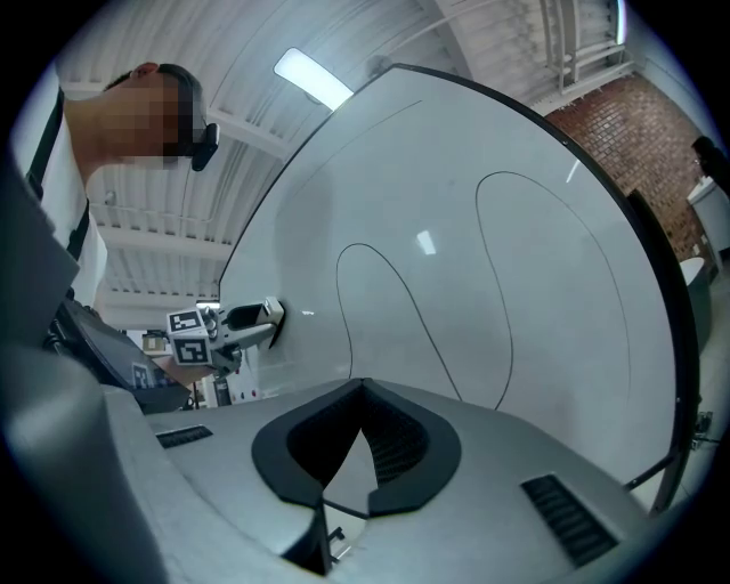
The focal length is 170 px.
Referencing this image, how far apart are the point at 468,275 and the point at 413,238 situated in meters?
0.082

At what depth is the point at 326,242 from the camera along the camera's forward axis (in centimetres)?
30.8

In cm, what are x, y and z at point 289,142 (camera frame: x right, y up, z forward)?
(-67.0, 138.9, 120.0)

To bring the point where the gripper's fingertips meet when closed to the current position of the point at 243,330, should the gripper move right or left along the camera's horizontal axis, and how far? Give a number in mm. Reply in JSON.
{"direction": "left", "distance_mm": 212}

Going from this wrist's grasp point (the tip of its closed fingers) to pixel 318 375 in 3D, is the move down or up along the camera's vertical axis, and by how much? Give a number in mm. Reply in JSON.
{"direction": "down", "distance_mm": 93}

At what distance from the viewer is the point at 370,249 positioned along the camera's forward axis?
0.250m

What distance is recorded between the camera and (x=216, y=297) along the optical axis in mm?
2799

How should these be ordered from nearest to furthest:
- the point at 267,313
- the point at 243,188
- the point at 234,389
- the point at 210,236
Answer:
the point at 267,313 < the point at 234,389 < the point at 243,188 < the point at 210,236

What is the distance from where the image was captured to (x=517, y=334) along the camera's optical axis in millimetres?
134

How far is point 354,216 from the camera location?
10.83 inches

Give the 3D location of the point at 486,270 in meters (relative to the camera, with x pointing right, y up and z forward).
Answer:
(0.131, 0.024, 0.158)

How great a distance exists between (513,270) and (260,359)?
55.6 centimetres

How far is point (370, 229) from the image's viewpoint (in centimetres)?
25.4

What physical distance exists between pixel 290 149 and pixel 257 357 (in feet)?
5.572

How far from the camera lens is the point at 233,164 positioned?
3.865 feet

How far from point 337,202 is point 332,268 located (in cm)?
13.3

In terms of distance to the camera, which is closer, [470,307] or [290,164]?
[470,307]

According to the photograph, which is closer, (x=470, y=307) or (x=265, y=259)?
(x=470, y=307)

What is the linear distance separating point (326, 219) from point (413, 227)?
7.13 inches

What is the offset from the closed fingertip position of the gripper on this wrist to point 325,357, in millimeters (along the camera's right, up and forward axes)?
(-56, -56, 172)

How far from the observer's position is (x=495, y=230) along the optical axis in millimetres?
153

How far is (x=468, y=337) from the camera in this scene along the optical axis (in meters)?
0.163

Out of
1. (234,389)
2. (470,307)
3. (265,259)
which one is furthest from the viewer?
(234,389)

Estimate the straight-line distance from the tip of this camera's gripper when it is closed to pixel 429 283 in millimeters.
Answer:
139

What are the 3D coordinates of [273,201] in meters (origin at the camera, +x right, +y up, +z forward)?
(-0.298, 0.308, 0.496)

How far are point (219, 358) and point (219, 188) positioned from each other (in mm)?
2020

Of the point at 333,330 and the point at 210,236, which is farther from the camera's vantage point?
the point at 210,236
